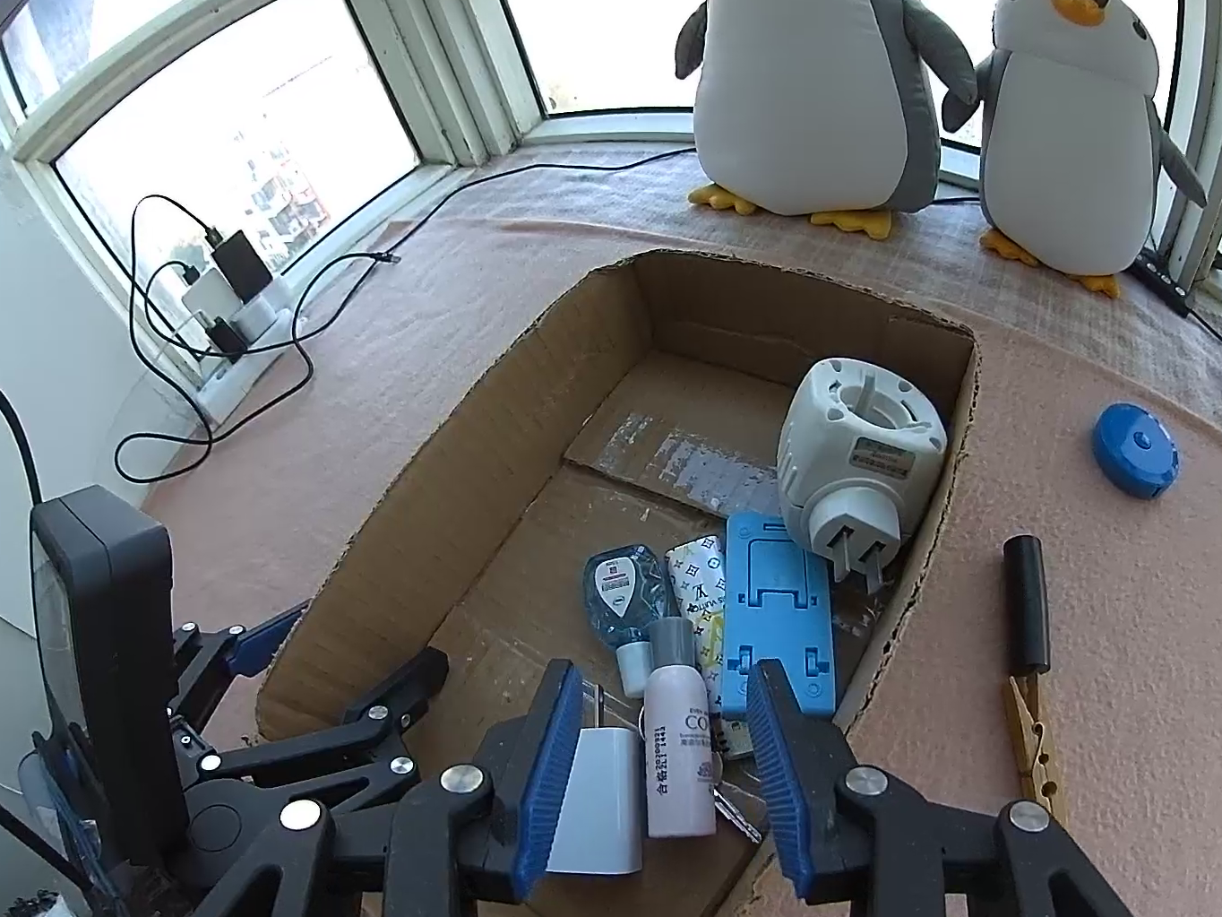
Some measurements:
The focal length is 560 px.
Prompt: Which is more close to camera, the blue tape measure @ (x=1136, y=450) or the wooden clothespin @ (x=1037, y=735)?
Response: wooden clothespin

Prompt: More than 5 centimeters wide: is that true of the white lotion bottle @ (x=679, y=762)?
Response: No.

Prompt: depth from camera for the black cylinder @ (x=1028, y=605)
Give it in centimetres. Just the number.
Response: 16.5

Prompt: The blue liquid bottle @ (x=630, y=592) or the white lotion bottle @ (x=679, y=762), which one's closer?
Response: white lotion bottle

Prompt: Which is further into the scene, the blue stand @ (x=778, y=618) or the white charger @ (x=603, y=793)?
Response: blue stand

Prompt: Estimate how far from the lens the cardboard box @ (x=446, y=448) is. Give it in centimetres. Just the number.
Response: 20.0

